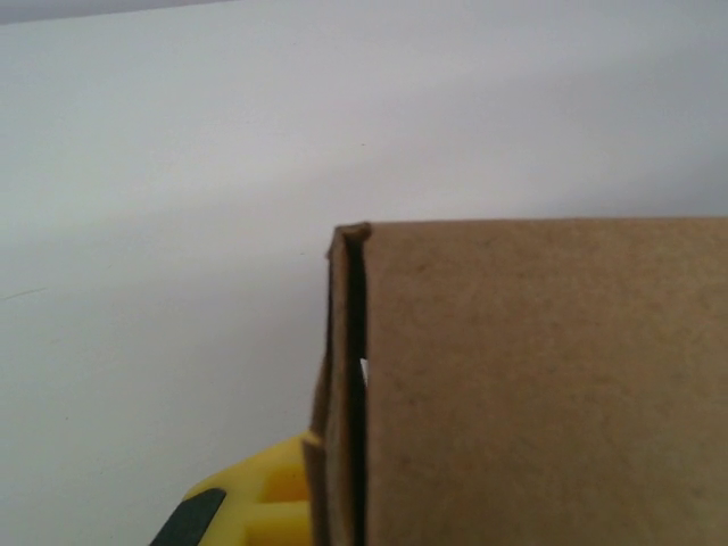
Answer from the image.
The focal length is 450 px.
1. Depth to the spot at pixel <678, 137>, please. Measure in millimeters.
Depth: 351 millimeters.
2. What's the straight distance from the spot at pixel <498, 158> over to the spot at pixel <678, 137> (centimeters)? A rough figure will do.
16 centimeters or so.
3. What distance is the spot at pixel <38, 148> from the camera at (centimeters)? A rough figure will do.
Roughly 27 centimeters.
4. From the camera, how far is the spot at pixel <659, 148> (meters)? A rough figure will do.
The depth is 0.34 meters.
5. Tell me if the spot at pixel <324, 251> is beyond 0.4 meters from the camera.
no
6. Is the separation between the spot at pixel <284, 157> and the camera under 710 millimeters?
yes
